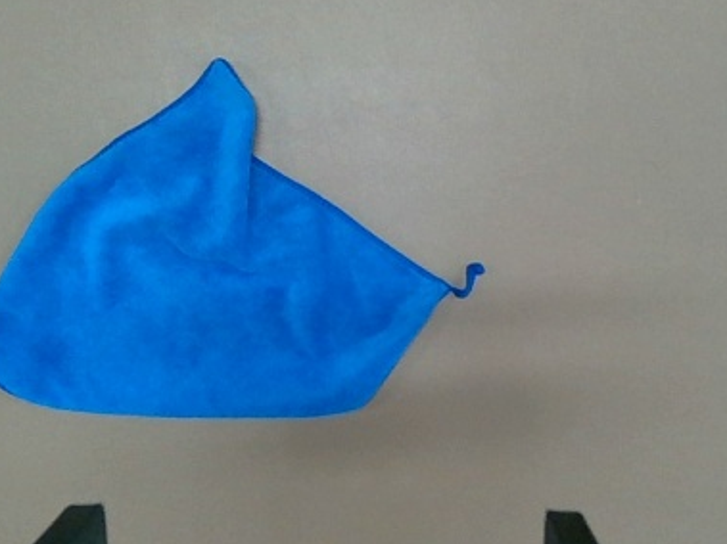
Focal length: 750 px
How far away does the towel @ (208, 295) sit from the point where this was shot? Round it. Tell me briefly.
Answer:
Around 0.57 m.
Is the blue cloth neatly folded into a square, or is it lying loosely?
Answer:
It is lying loosely in an uneven shape, with part of it folded over.
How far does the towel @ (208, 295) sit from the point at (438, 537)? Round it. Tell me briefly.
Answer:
About 0.27 m.
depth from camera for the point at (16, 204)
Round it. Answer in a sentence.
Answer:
It's roughly 0.56 m from the lens.
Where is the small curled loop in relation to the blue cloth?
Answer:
The loop sticks out from the cloth's right-hand corner.
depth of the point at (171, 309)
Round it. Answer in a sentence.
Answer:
I'd estimate 0.57 m.
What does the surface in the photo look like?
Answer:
A plain, greyish-beige flat surface
